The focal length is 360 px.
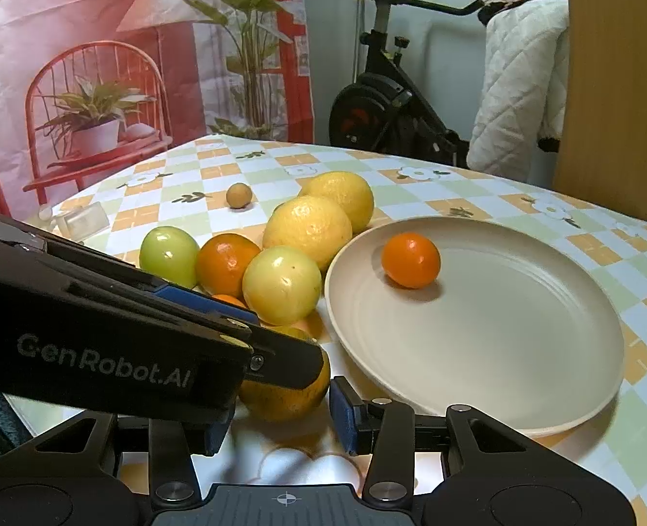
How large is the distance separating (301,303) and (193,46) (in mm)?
1009

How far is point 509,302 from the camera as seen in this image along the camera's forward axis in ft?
0.74

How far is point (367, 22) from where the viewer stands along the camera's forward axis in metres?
1.45

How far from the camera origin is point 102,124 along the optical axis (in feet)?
2.70

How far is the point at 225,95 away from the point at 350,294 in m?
1.00

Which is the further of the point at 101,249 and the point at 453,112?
the point at 453,112

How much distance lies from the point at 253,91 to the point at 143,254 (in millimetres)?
992

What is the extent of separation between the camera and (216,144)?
626 mm

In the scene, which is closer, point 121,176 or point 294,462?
point 294,462

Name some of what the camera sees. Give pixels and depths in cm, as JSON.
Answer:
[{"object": "exercise bike", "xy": [386, 102], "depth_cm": 119.1}, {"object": "plate", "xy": [517, 349], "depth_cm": 19.0}]

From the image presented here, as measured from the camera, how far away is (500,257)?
0.874 ft

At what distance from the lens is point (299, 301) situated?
198 mm

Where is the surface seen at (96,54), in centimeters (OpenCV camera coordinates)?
(-58.3, -59.0, 71.6)

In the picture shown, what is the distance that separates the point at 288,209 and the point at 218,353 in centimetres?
18.9

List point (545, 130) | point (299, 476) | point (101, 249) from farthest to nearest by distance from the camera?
point (545, 130), point (101, 249), point (299, 476)

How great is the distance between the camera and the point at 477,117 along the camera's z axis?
0.79 metres

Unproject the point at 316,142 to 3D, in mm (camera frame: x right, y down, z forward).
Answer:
(-24, -560, 1628)

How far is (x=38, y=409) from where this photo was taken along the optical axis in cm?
14.9
